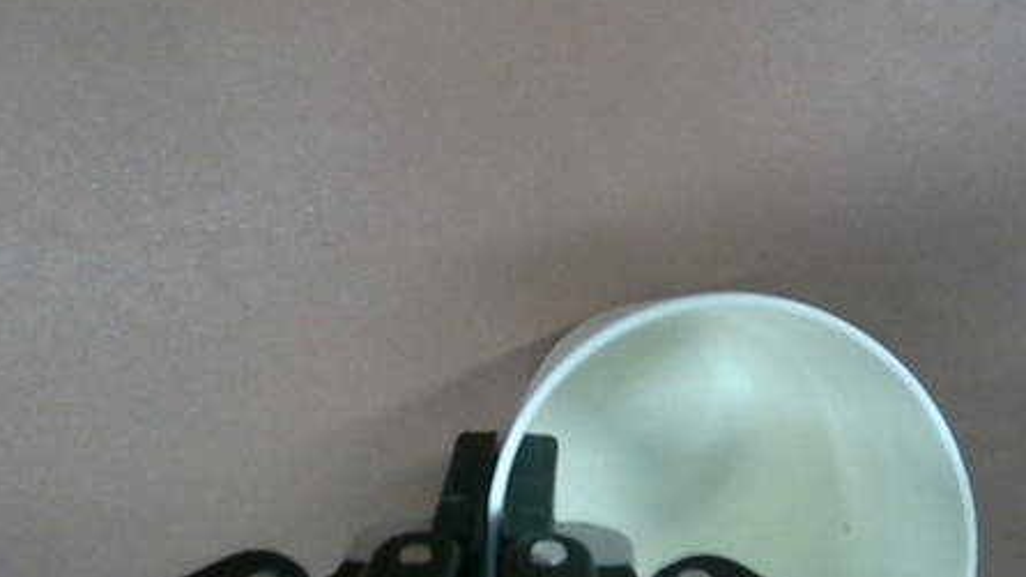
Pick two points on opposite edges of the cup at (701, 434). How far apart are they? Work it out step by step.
True size ~ 7.6 cm
Edge pixels: (534, 379), (975, 525)
Size in the image = sqrt((975 - 534)**2 + (525 - 379)**2) = 465 px
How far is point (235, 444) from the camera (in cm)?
20.9
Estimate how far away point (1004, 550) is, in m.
0.22
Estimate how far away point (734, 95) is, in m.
0.22
